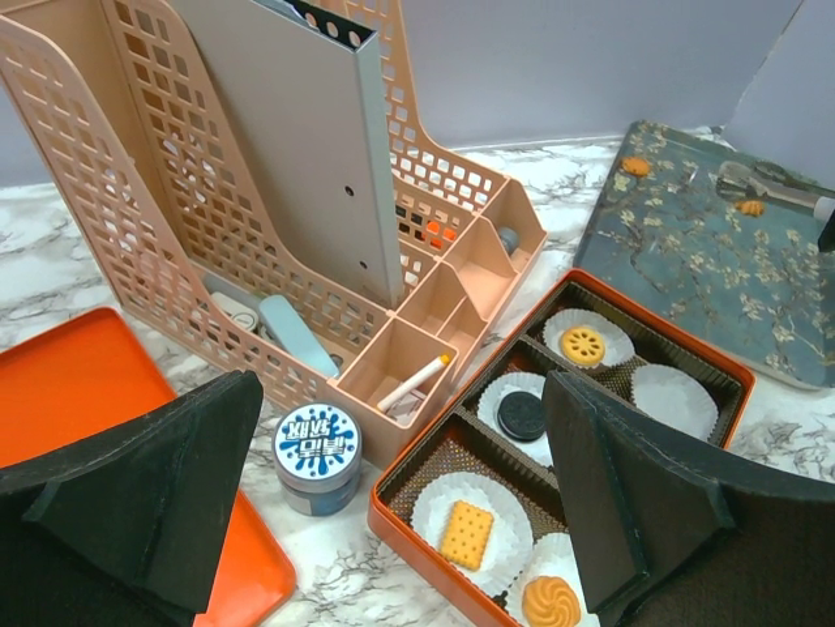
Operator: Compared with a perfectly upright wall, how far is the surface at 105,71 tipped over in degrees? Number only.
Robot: 4
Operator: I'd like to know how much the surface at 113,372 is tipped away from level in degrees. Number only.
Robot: 1
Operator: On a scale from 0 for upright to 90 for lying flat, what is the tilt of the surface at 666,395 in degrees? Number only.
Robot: 74
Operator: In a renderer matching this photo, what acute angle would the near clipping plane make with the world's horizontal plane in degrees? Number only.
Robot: 40
